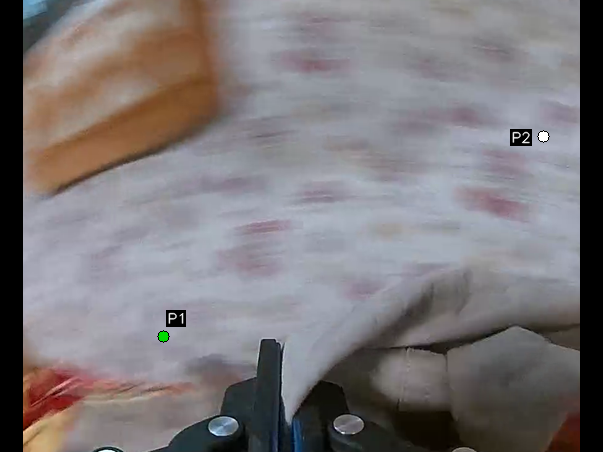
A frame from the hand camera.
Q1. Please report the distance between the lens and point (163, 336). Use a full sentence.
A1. The depth of point (163, 336) is 45.9 centimetres.

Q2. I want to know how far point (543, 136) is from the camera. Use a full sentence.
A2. The z-distance from the camera to point (543, 136) is 30.9 centimetres.

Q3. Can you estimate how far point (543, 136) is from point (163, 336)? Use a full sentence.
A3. The segment joining point (163, 336) and point (543, 136) has a length of 50.0 centimetres.

